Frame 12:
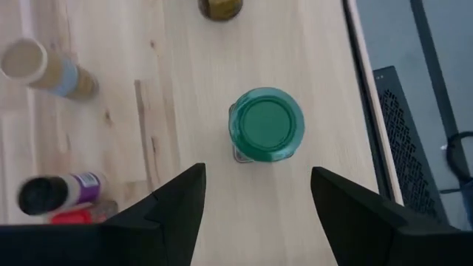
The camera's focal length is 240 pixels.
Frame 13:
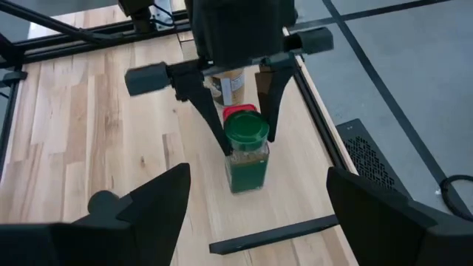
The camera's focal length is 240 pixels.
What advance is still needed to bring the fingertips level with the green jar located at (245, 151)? ~11.7 cm
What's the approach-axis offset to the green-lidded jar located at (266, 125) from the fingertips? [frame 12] ~3.8 cm
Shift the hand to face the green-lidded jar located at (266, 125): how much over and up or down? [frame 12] Right by 0.6 cm and up by 1.2 cm
